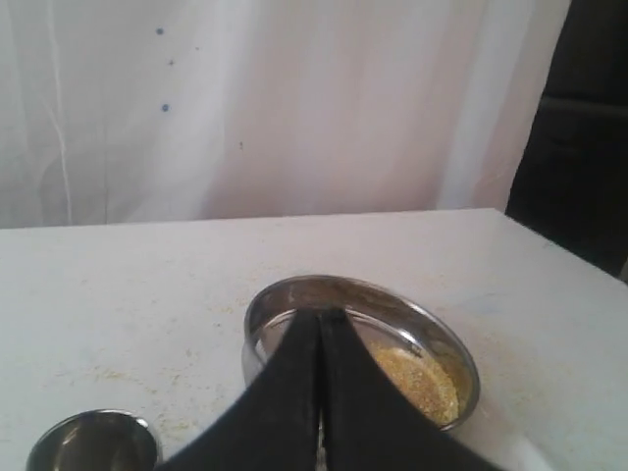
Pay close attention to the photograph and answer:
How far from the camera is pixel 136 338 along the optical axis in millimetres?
454

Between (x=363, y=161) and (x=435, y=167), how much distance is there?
0.17m

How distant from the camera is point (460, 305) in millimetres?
633

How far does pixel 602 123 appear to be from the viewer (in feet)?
3.39

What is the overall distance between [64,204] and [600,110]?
3.386 feet

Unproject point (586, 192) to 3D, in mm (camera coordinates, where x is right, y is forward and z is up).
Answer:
(611, 1090, 47)

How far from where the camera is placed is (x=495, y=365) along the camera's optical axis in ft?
1.73

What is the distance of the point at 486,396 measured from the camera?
1.556 feet

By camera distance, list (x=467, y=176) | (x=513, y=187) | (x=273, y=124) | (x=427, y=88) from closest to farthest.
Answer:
(x=273, y=124) → (x=427, y=88) → (x=467, y=176) → (x=513, y=187)

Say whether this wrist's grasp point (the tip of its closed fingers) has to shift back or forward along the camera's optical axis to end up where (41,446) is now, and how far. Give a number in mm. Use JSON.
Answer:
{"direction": "forward", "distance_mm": 139}

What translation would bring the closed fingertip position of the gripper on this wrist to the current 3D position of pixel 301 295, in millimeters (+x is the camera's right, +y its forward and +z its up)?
(-13, 389, -54)

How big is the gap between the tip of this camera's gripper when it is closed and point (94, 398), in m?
0.33

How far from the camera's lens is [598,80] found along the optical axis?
1.00 m

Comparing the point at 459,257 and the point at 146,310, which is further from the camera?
the point at 459,257

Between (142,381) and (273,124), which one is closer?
(142,381)

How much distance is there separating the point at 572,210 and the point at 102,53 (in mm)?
1012

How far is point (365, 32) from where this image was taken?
0.76m

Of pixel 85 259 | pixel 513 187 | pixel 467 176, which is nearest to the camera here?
pixel 85 259

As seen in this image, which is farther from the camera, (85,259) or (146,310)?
(85,259)

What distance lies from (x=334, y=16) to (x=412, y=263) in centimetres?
38.6

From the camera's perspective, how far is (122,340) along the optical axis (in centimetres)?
44.6

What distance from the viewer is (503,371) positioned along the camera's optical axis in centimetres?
51.9

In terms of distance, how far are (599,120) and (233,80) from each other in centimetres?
79.3

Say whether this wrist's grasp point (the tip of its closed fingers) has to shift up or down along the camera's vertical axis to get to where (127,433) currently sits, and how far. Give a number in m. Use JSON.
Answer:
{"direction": "down", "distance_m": 0.096}

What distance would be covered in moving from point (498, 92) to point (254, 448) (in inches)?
38.34

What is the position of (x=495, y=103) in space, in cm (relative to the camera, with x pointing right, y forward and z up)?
(35.1, 93.7, 21.3)

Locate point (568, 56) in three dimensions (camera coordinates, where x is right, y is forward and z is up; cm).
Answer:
(51.8, 98.8, 31.9)
